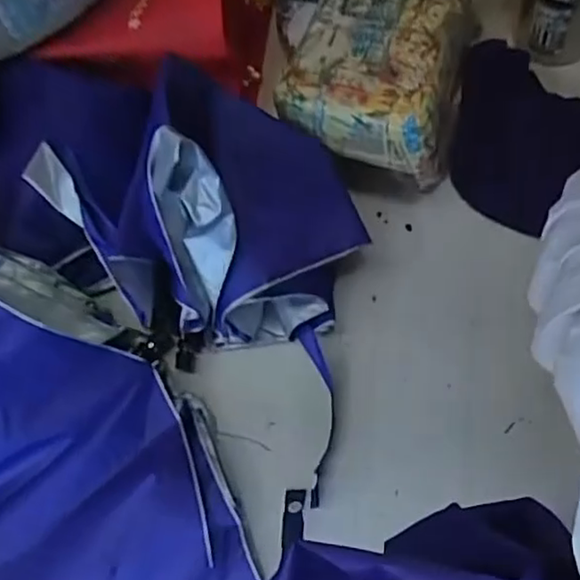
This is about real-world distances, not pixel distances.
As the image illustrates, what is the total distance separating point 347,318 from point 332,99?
169 mm

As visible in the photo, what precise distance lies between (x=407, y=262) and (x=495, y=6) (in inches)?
12.49

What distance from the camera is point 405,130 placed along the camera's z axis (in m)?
0.473

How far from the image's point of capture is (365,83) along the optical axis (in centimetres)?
48.6

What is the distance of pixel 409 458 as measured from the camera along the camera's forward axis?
477 millimetres

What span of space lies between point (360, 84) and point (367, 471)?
286 mm

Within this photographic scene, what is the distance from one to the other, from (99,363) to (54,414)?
45 mm

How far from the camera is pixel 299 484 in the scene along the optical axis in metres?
0.481

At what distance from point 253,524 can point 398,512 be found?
0.109 metres

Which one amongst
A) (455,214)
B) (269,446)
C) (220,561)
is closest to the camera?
(220,561)

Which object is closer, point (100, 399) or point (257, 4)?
point (100, 399)

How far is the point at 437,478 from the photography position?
1.536 ft

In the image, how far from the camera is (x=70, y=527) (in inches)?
17.64

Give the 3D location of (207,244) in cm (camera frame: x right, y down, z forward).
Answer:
(-5.3, -2.8, 46.7)

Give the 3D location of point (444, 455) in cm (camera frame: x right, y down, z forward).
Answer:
(12.0, 12.9, 47.4)

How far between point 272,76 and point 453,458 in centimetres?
46.5

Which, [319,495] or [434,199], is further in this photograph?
[434,199]

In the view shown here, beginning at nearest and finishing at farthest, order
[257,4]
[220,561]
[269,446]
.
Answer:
[220,561] < [269,446] < [257,4]

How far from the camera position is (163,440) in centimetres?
47.9

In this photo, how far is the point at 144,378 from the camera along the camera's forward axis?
49.4 centimetres

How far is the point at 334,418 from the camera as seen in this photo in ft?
1.634

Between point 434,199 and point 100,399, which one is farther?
point 434,199

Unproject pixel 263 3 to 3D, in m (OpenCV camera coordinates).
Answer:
(-0.018, -0.269, 0.673)
